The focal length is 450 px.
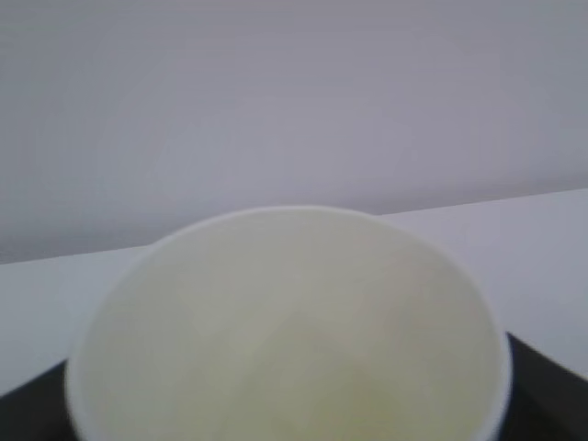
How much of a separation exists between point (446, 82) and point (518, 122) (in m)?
0.073

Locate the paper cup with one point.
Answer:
(289, 322)

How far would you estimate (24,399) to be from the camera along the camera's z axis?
0.223 feet

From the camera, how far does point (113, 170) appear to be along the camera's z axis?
258 mm

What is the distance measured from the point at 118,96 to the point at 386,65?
6.04 inches

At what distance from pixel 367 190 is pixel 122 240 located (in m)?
0.165

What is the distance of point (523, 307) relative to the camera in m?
0.208

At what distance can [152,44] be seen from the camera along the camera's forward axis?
0.758ft

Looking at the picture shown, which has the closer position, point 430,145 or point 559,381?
point 559,381

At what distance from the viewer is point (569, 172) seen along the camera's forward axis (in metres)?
0.363

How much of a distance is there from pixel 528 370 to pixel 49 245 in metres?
0.267

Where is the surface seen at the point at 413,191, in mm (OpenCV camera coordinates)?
(87, -10, 329)

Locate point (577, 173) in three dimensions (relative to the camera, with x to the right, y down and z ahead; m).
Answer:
(0.227, -0.026, 0.366)

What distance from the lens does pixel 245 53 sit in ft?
0.805

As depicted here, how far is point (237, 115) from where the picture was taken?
262 millimetres

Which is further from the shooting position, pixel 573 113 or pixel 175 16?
pixel 573 113

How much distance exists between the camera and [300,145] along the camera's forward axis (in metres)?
0.283
